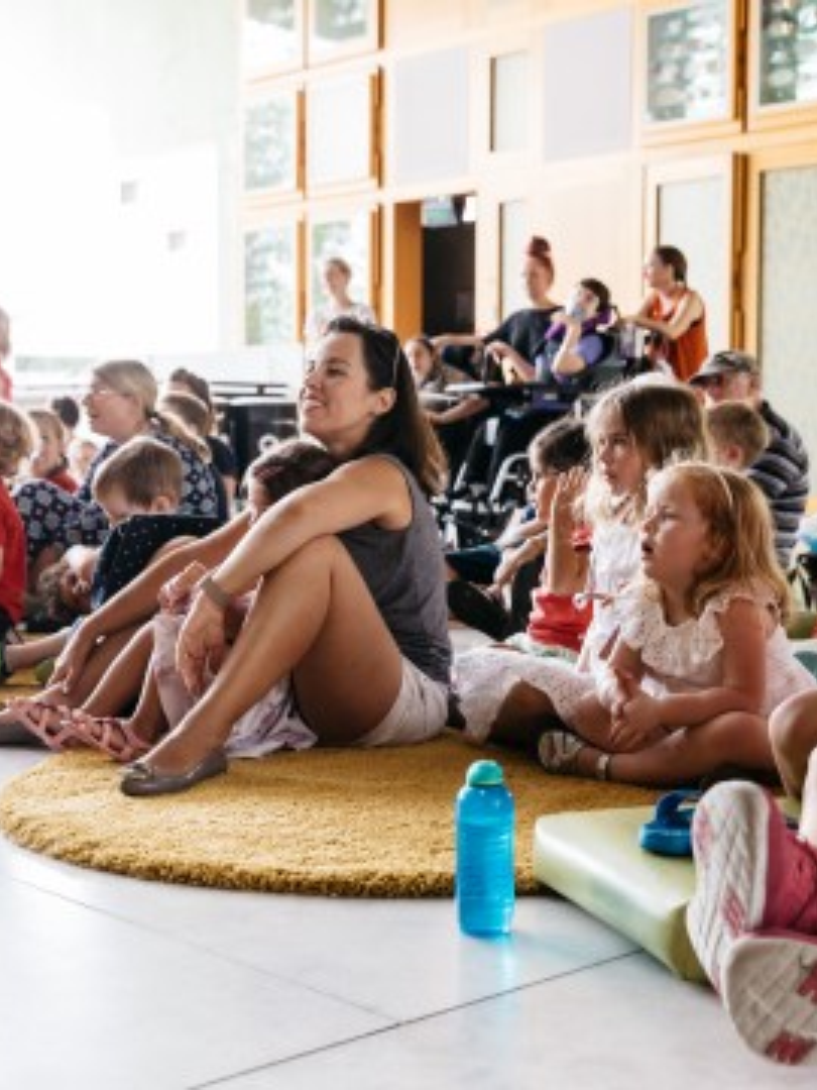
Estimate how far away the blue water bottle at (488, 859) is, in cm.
209.2
